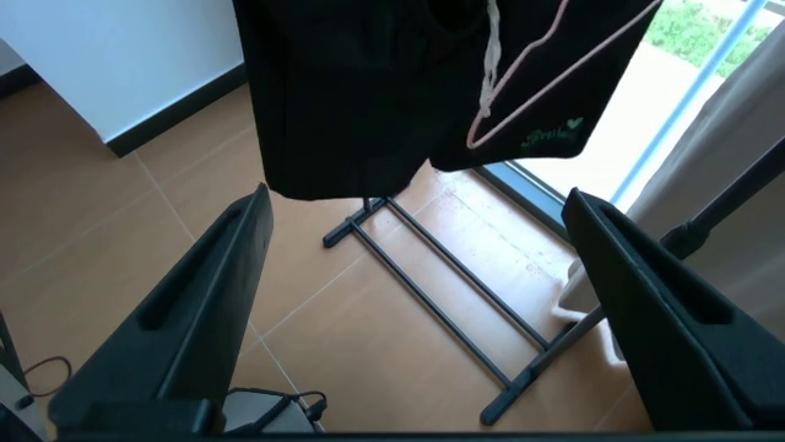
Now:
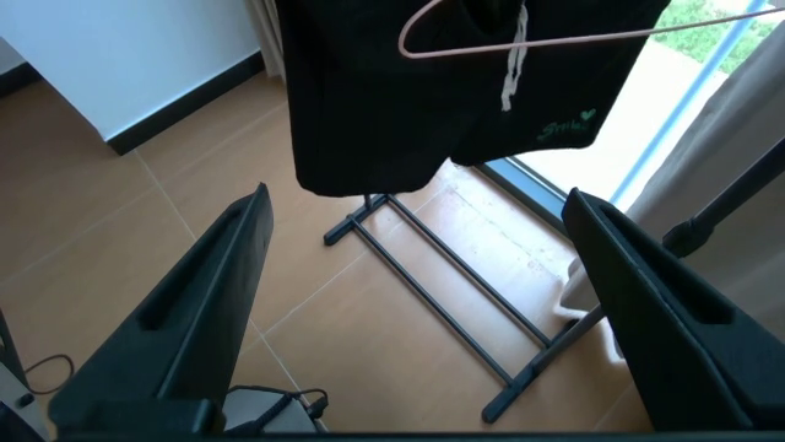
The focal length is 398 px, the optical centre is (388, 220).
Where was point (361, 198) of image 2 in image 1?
[359, 200]
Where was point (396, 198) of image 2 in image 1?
[395, 200]
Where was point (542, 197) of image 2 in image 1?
[541, 200]
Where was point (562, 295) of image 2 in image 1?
[561, 296]
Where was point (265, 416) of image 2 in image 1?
[264, 418]
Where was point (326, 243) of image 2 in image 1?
[326, 245]
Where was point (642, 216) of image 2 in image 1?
[641, 217]
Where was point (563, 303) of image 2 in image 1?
[562, 305]
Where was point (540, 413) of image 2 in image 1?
[539, 415]
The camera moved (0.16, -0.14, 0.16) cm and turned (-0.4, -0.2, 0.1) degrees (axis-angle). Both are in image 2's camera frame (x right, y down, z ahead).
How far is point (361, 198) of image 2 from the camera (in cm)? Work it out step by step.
Match in image 1: (359, 200)
Lens distortion: small
With the camera's turn undone = (359, 200) rotated by (0.4, 0.2, -0.1) degrees = (360, 197)
Disparity in x = 360 − 361 = -1 px, too small to triangulate
Depth ≈ 144.7 cm
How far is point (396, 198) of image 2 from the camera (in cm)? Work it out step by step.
Match in image 1: (395, 200)
Lens distortion: small
With the camera's turn undone = (395, 200) rotated by (0.4, 0.2, -0.1) degrees = (396, 197)
Disparity in y = 197 − 198 = -1 px, too small to triangulate
Depth ≈ 141.9 cm
